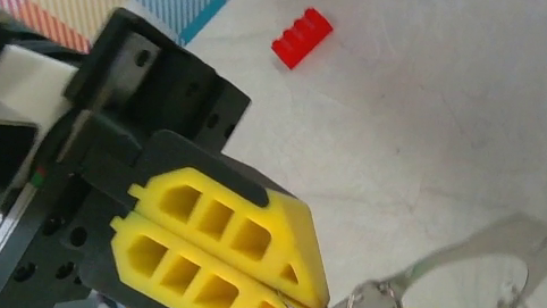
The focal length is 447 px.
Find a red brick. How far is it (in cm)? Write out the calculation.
Pixel: (302, 39)
Edges: (280, 58), (323, 16)
Apparent size = √((323 − 280)² + (58 − 16)²) = 60 px
Real size ≈ 6.3 cm
Distance from the camera = focal length × real size / apparent size = 447 × 6.3 / 60 = 46.9 cm
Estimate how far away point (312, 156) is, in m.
0.42
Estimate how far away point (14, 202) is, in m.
0.14
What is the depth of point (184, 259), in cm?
13.2
